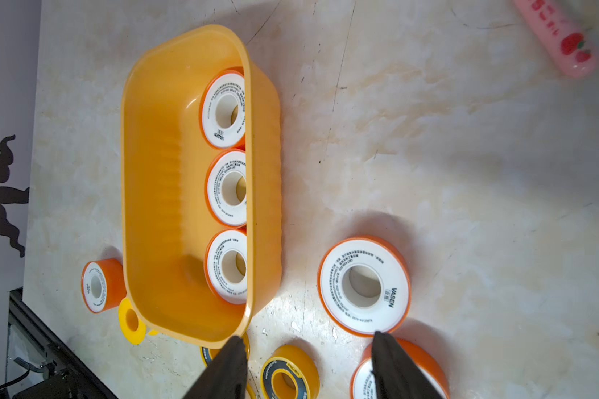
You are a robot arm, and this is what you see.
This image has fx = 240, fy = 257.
After mirroring the image top-to-bottom, which would appear higher, the orange tape roll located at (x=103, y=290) or the pink handle?
the orange tape roll
Would the pink handle lead if the orange tape roll and the pink handle got reeled in toward the camera together?
yes
Does the orange tape roll sit sideways between the pink handle and the image's left edge?
yes
To make 'the orange tape roll is ___ the camera than the pink handle' false, which would you put in the blank, farther from or closer to?
closer to
Which side of the gripper, right or left, faces toward the orange tape roll in the camera image?
left
Does hugging the right side of the frame give less or more clearance from the pink handle than hugging the left side?
less
